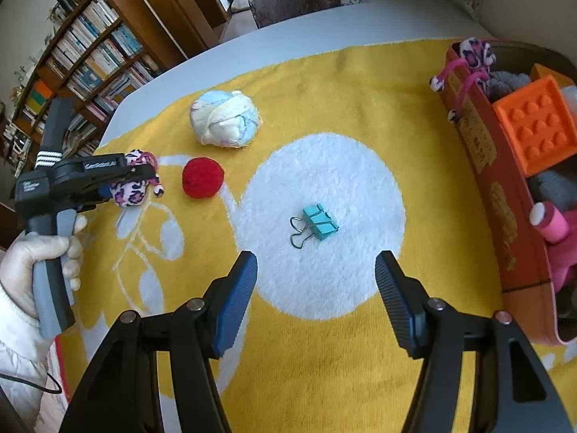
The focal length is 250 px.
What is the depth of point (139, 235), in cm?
22.8
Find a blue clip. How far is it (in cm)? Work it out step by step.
Pixel: (316, 219)
Edges: (290, 239), (329, 214)
Span in the image = sqrt((329 - 290)**2 + (239 - 214)**2) = 46 px
Actual span ~ 3.5 cm
Distance from the camera = focal length * actual span / span in the image = 250 * 3.5 / 46 = 19.0 cm
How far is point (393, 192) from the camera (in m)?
0.180
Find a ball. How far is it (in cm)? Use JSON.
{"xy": [223, 118], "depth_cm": 19.9}
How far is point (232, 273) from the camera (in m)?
0.097
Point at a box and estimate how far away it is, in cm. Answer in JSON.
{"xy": [521, 248], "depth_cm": 10.5}
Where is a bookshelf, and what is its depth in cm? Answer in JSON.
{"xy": [132, 49], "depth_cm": 89.6}
